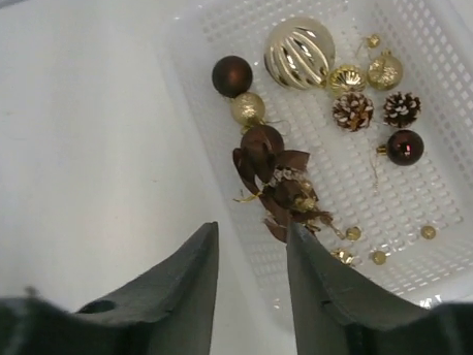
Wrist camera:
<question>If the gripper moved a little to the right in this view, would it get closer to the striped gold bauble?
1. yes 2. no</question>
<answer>1</answer>
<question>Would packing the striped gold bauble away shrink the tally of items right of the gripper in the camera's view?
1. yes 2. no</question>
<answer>1</answer>
